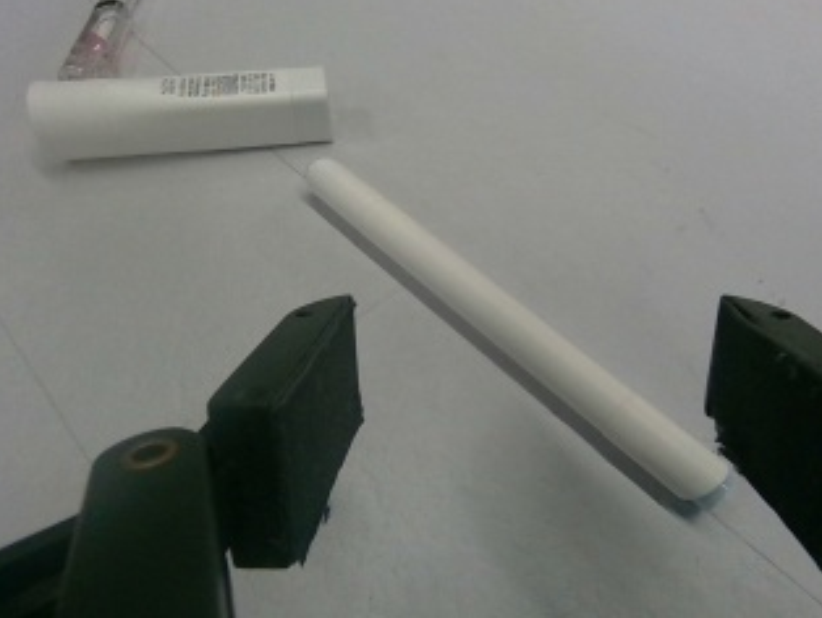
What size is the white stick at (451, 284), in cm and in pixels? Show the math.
Physical size ≈ 14.3 cm
Edge pixels: (309, 173), (714, 489)
Size in pixels = √((714 - 309)² + (489 - 173)²) = 514 px
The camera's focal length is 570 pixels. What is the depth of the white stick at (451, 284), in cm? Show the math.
Distance from the camera = focal length · physical size / size in pixels = 570 · 14.3 / 514 = 15.9 cm
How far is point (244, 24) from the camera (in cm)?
24.7
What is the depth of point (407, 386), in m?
0.145
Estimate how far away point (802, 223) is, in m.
0.191
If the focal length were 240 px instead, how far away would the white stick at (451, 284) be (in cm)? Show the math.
Distance from the camera = focal length · physical size / size in pixels = 240 · 14.3 / 514 = 6.7 cm
